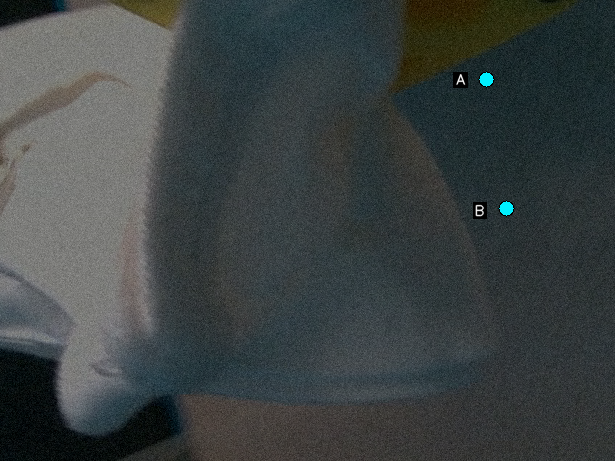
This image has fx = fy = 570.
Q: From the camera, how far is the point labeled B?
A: about 276 millimetres
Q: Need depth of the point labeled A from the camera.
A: about 273 millimetres
